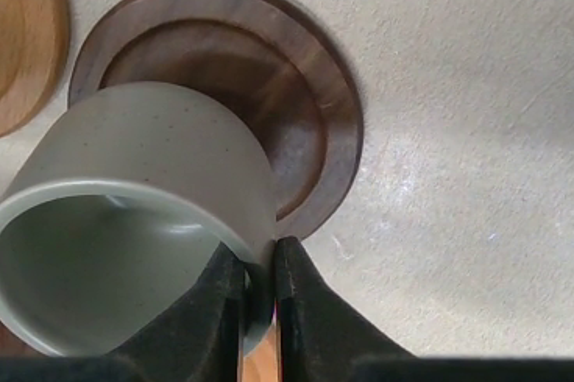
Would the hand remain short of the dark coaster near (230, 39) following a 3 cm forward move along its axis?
Yes

